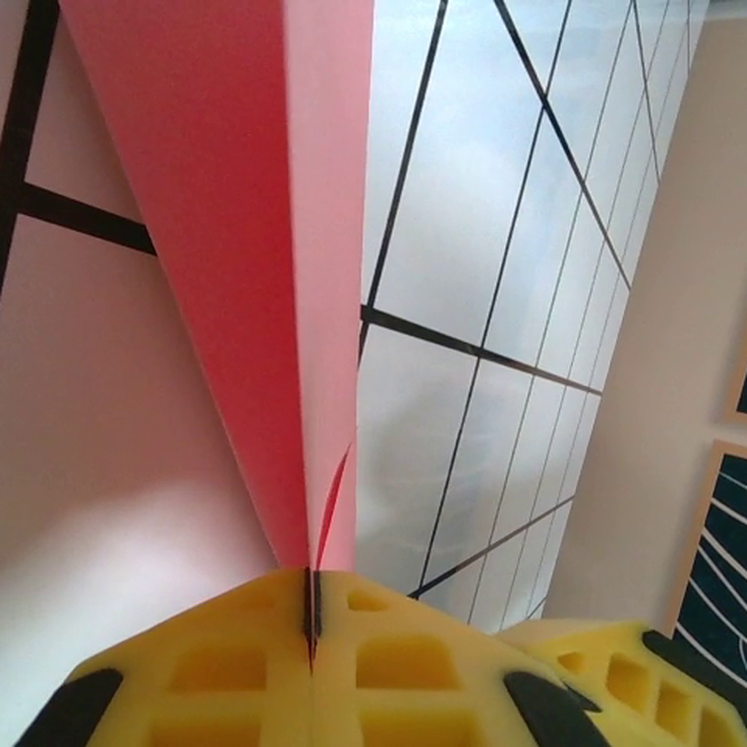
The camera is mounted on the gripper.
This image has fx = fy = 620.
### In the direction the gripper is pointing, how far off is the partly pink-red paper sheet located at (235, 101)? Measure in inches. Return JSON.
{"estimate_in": 1.4}

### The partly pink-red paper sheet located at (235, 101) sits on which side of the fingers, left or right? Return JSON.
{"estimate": "left"}

